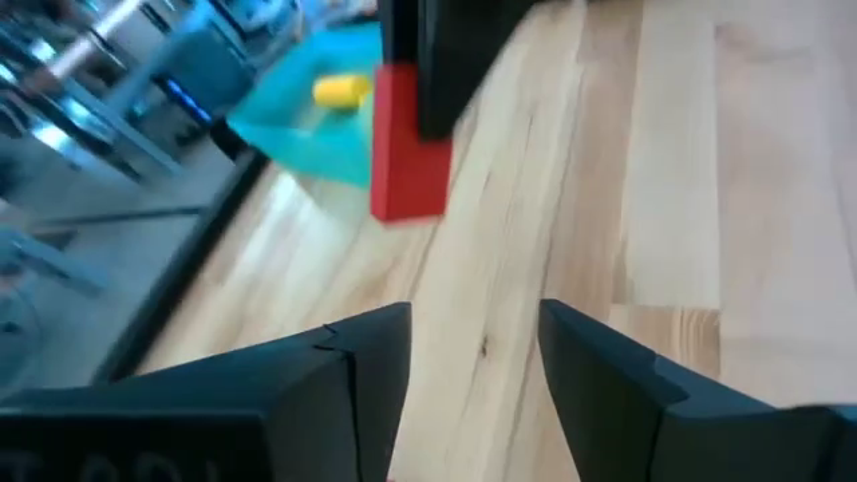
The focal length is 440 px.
lateral correction for the red block: Left.
fingertips to the red block along approach axis: 76 mm.
